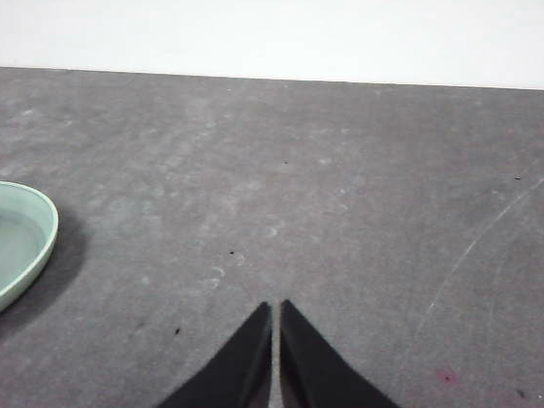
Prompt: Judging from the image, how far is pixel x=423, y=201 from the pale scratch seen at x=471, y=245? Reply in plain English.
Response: They're about 6.7 cm apart.

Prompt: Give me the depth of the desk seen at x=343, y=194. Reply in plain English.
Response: Maybe 40.4 cm.

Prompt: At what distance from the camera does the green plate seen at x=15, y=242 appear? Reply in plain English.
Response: The depth is 33.9 cm.

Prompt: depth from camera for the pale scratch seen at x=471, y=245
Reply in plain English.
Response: Maybe 33.7 cm.

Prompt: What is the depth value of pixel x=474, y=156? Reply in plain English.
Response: Estimated at 46.6 cm.

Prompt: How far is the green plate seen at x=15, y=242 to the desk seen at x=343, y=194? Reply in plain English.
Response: 27.5 cm or so.

